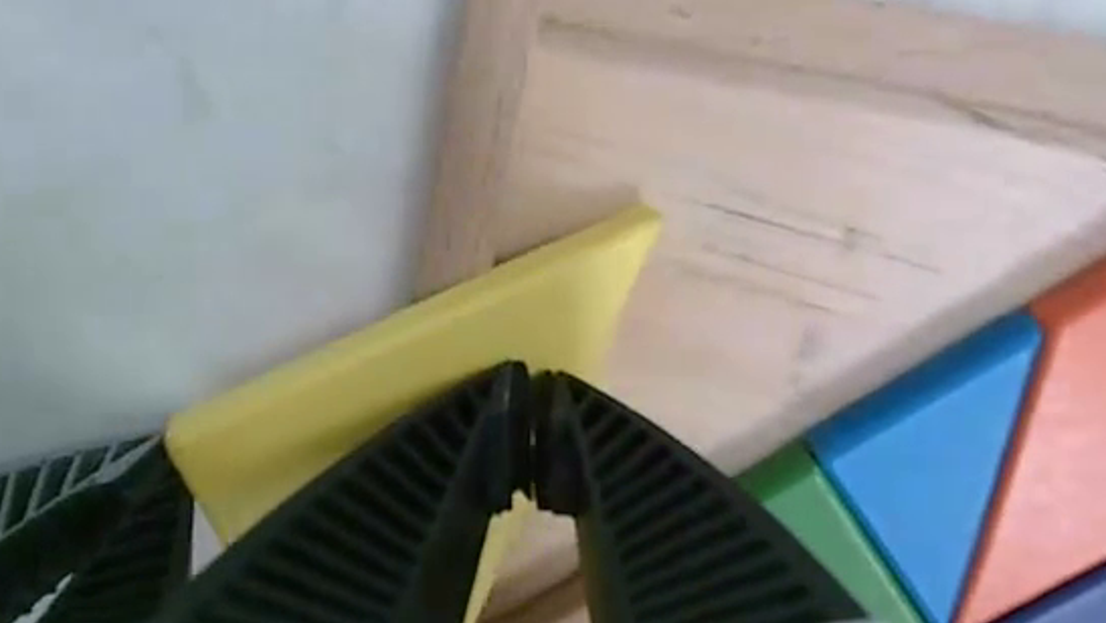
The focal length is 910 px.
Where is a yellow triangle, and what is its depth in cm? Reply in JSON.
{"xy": [411, 365], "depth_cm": 11.8}
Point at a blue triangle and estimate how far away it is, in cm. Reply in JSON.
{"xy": [927, 452], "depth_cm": 12.5}
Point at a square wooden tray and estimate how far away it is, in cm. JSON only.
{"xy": [462, 128], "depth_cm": 11.8}
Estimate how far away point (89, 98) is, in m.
0.122
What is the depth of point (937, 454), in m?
0.125
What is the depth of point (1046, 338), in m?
0.121
